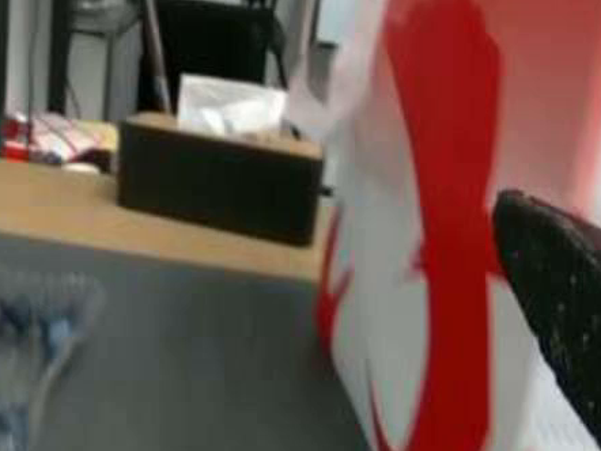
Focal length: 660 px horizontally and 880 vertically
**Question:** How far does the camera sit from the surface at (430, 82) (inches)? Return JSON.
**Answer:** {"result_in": 13.1}

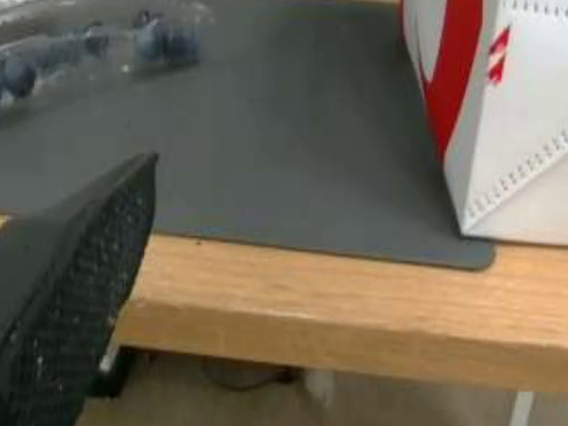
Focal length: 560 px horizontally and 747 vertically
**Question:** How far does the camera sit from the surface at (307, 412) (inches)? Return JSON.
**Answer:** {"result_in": 48.3}

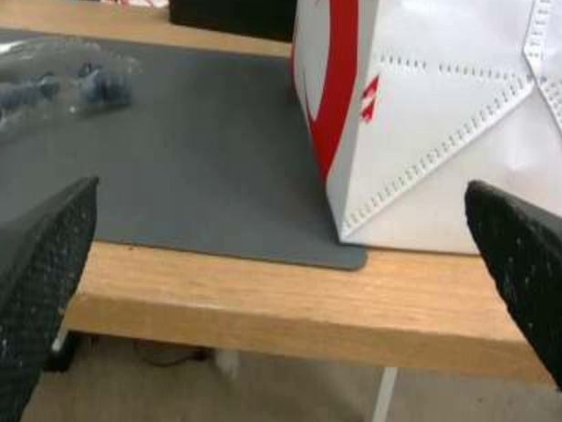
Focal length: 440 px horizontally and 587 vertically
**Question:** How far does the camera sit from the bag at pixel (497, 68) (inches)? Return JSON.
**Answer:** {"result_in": 10.3}

